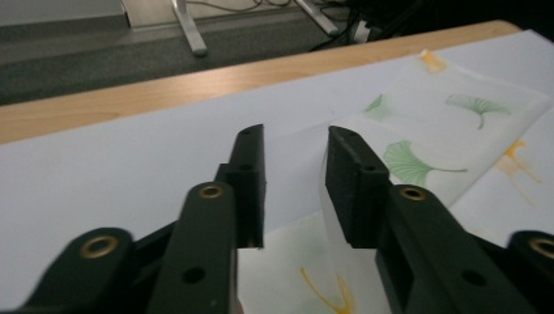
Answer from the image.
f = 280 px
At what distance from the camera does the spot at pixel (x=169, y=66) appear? 51.6 inches
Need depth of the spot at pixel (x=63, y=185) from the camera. 7.6 inches
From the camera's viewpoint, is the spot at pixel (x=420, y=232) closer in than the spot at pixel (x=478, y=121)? Yes
